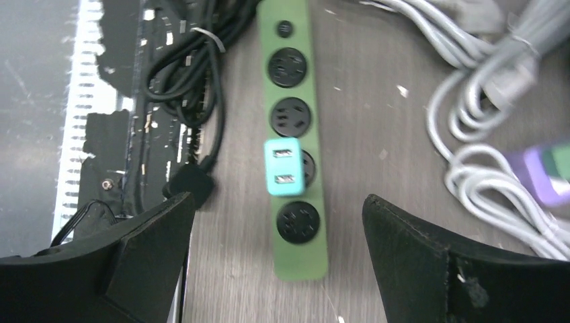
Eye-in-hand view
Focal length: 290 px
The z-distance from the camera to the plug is 0.20 m.
